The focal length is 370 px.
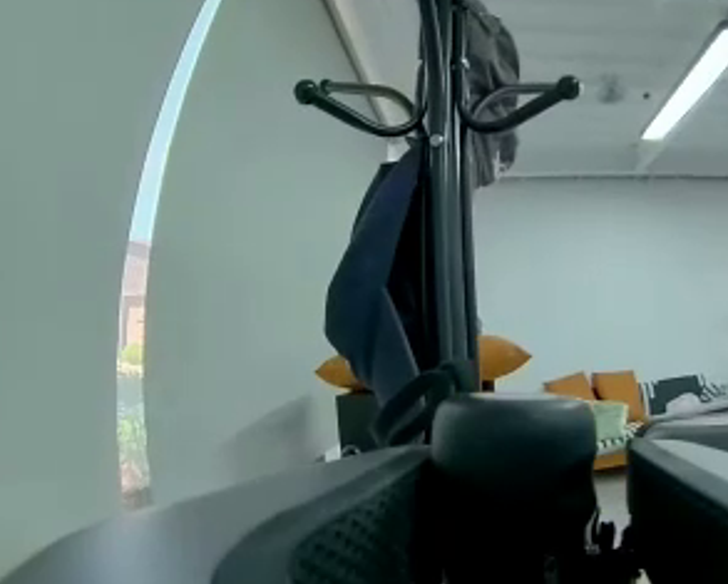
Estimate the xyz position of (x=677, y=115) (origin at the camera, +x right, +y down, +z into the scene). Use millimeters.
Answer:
(1834, -1151, 1609)

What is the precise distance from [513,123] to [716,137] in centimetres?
345.9

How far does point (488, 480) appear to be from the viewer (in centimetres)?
7.8

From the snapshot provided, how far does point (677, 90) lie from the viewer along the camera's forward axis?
55.00 inches

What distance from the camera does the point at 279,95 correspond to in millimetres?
1156

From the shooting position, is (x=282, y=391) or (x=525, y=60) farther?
(x=525, y=60)

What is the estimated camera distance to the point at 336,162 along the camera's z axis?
1619 millimetres

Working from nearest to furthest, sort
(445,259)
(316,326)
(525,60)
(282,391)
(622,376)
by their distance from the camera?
(445,259) < (282,391) < (316,326) < (525,60) < (622,376)

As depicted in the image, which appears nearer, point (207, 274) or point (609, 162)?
point (207, 274)

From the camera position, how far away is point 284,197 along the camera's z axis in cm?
122.3

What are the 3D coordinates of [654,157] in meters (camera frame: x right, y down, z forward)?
(2.270, -1.145, 2.292)

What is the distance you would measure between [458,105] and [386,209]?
124 millimetres

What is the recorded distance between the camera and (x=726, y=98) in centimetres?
159.0

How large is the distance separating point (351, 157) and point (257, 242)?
2.866 ft

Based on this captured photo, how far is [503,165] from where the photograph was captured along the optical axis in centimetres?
42.0

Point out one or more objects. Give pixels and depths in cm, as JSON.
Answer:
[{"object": "umbrella handle", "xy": [515, 478], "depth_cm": 7.5}]

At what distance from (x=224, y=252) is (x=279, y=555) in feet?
3.190

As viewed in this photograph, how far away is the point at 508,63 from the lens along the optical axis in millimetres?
375
